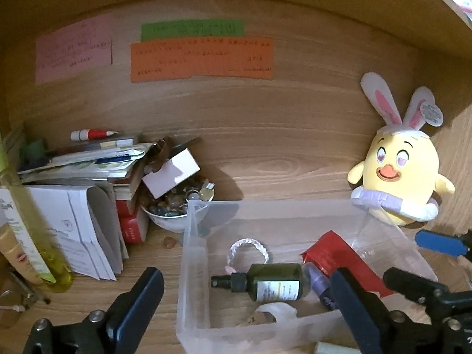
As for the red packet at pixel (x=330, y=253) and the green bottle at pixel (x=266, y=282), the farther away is the red packet.
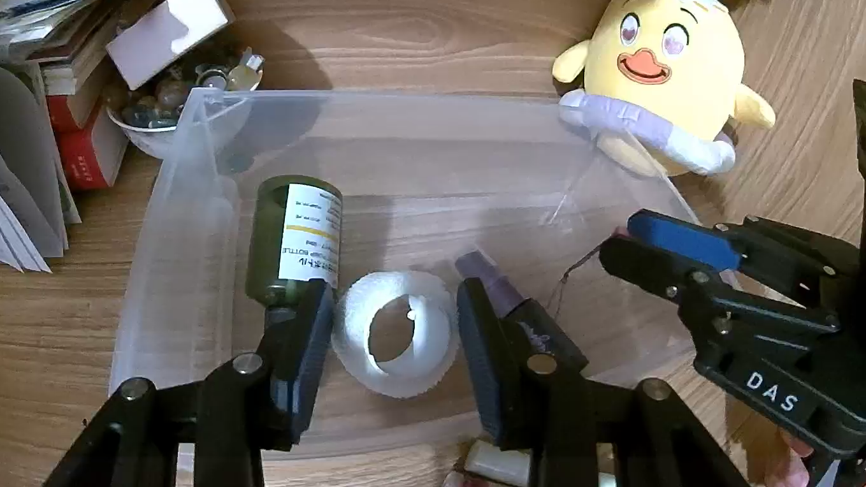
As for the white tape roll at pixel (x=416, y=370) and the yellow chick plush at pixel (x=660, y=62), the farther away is the yellow chick plush.
